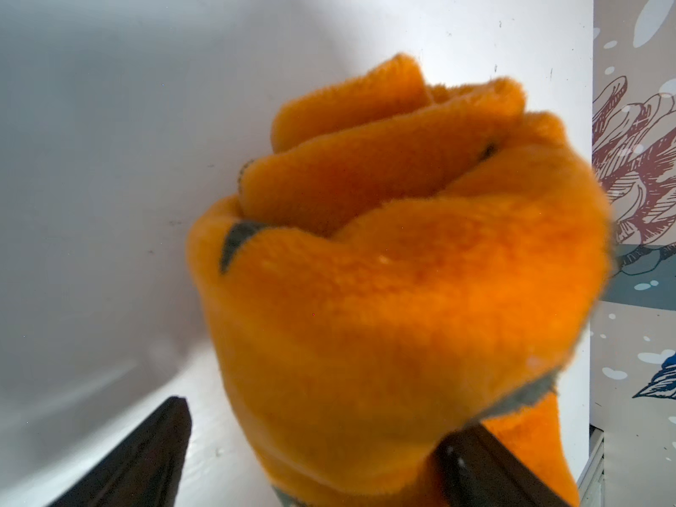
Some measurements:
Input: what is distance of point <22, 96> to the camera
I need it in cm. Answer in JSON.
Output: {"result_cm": 7.2}
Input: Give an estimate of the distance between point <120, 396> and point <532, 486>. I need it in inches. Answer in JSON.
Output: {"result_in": 4.7}
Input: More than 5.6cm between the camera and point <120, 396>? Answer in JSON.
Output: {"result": true}
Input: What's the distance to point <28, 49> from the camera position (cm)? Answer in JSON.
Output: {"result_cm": 7.2}
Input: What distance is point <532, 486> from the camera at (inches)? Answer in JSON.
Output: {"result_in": 2.6}
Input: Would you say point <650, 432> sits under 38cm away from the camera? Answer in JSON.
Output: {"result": false}
